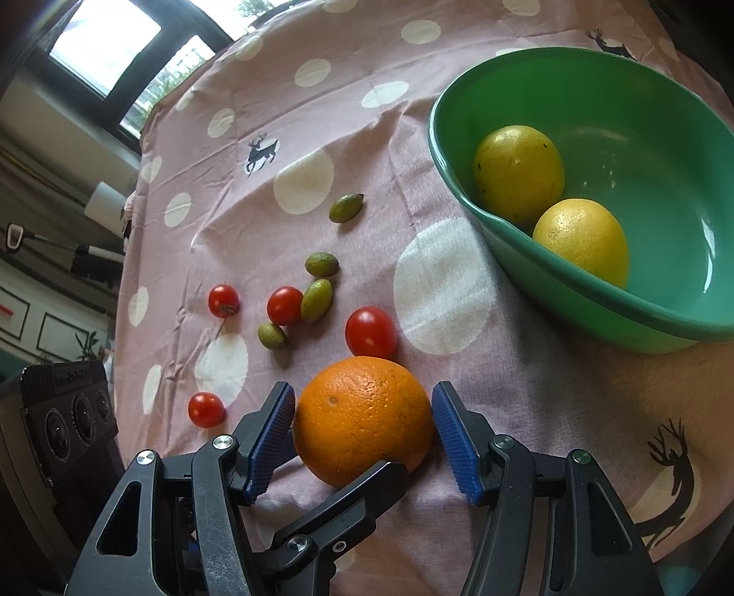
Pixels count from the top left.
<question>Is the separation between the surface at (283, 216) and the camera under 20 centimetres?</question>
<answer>No</answer>
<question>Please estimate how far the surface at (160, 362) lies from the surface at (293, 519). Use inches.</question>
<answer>11.8 inches</answer>
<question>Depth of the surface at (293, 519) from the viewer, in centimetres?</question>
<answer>11.7 centimetres</answer>
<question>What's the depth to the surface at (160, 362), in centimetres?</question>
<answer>30.0 centimetres</answer>
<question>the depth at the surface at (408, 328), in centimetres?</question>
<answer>14.8 centimetres</answer>
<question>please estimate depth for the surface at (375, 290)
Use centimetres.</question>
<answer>17.2 centimetres</answer>
